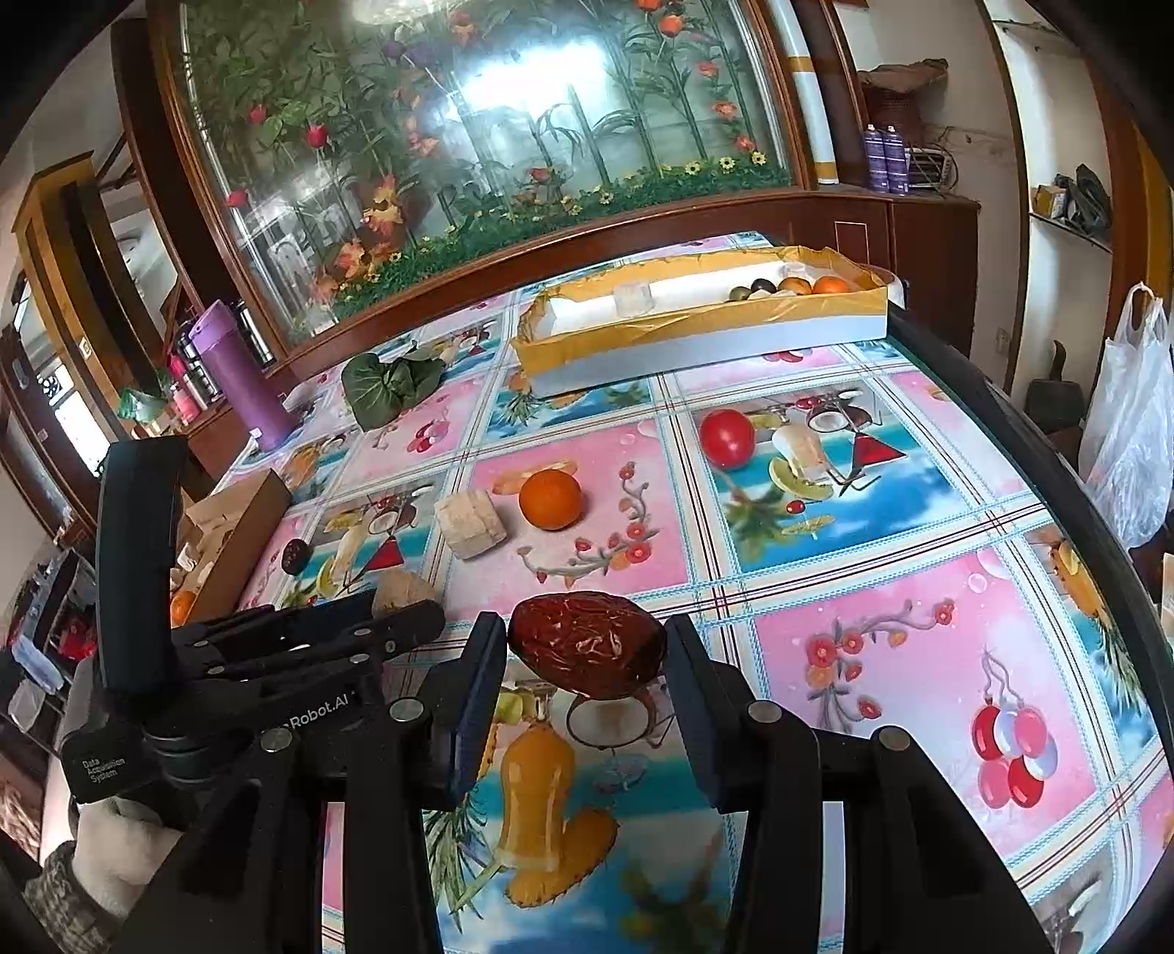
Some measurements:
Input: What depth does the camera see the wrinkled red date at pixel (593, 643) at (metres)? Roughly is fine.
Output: About 0.11 metres from the camera.
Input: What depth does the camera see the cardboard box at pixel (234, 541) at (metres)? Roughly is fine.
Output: About 0.29 metres from the camera.
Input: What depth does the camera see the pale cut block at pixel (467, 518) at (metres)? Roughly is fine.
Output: About 0.22 metres from the camera.
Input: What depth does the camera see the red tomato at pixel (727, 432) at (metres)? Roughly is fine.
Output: About 0.22 metres from the camera.
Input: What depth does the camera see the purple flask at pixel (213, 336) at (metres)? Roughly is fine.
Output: About 0.40 metres from the camera.
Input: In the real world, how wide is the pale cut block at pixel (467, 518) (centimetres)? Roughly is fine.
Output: Around 3 centimetres, I'd say.
